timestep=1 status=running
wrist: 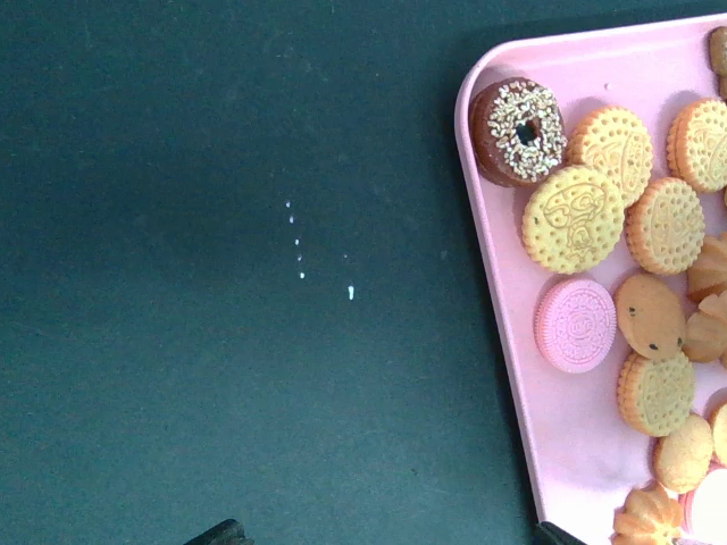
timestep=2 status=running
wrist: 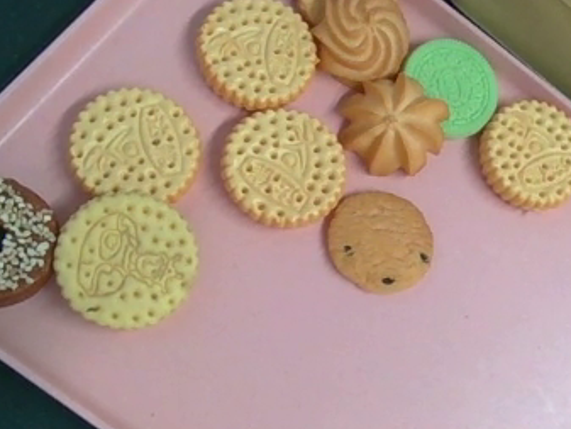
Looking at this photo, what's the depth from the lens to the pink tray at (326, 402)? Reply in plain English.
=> About 278 mm.
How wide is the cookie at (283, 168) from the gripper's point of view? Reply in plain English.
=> 47 mm or so.
